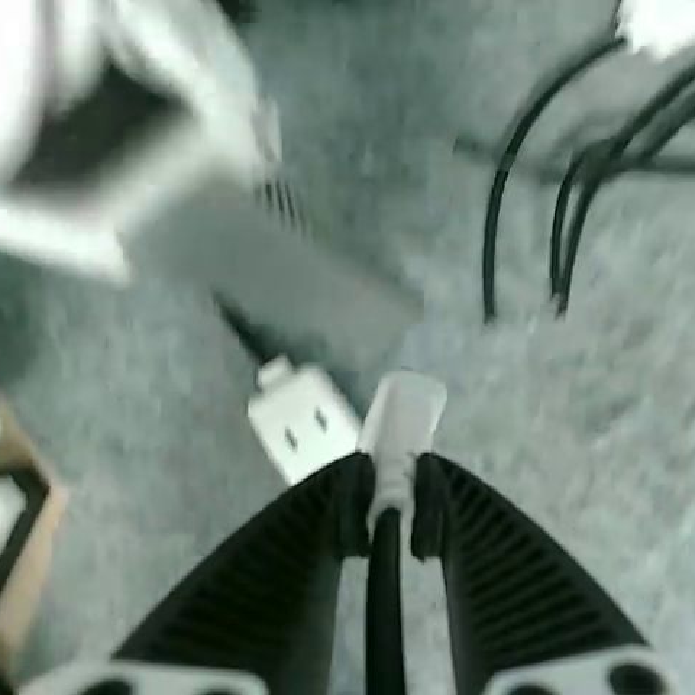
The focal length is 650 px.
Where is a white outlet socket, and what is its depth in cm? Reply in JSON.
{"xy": [298, 423], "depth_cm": 22.1}
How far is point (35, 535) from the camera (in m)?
0.227
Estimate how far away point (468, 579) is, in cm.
9.7
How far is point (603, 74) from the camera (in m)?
0.257
